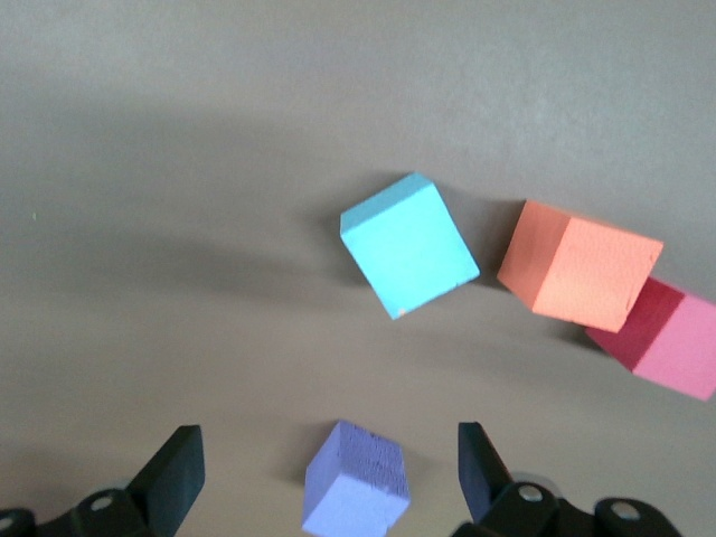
how far forward must the claw go to be level with the orange block at (577,269)
Report lengths in cm.
Close to 9.0 cm.

My fingers need to get to the red-pink foam cube. Left or right, up or down, forward or back, by how much each? Report lengths in cm.
Estimate: 20.2 cm right, 0.1 cm up and 10.3 cm forward.

If you want to line up with the light blue block at (401,235), is it a left or a right move?
That's right.

Does the end effector need a leftward or rightward shift to align with the orange block at (577,269)?
Hmm, right.

In the tool frame, what's the up-or-down component of the offset to the light blue block at (401,235) from the tool axis? Report lengths in cm.
Nudge it 7.0 cm up.

In this picture, how far from the camera is the light blue block at (401,235)? Report lengths in cm.
About 24.2 cm.

State the up/down offset of the orange block at (577,269) from the gripper's pointing line in the tool frame. Report lengths in cm.
Shift 5.0 cm up to line up.

